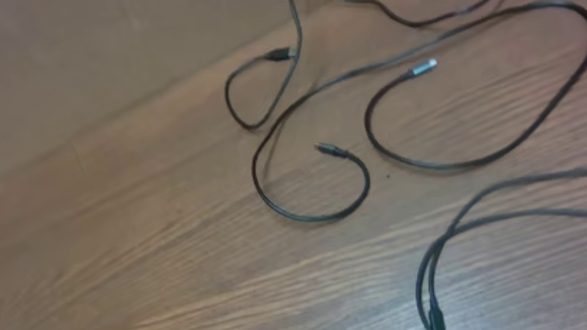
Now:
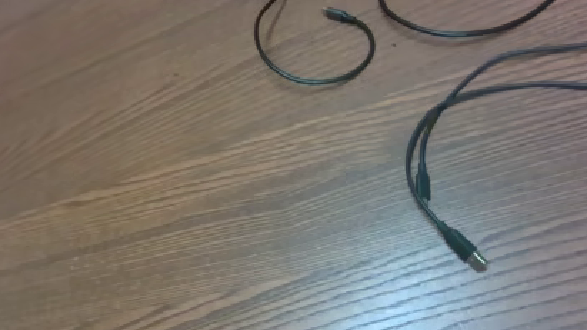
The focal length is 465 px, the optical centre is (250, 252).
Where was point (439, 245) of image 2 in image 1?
out of view
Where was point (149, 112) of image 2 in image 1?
[156, 251]
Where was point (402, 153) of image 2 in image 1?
[411, 287]
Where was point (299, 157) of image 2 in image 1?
[309, 295]
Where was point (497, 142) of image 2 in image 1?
[504, 272]
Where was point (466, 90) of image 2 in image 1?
[465, 220]
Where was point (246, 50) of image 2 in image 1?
[245, 186]
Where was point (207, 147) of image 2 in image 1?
[217, 287]
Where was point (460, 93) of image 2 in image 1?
[460, 223]
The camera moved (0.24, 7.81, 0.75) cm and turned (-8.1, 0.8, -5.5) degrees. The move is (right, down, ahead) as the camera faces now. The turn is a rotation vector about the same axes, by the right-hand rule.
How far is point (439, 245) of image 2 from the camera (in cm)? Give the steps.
Match in image 1: out of view, so can't triangulate
Estimated depth ≈ 39.3 cm
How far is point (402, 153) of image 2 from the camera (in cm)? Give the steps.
Match in image 1: (411, 287)
Lens distortion: small
With the camera's turn undone = (411, 287) rotated by (8.1, -0.8, 5.5) degrees = (402, 236)
Parallax in y = 236 − 153 = 83 px
Pixels from centre = 236 − 252 = -16 px
Depth = (focal length × move down − pixels from centre × move ahead) ÷ parallax = (465 × 7.81 − (-16) × 0.75) ÷ 83 = (3631.65 − (-12)) ÷ 83 = 3643.65 ÷ 83 = 43.9 cm
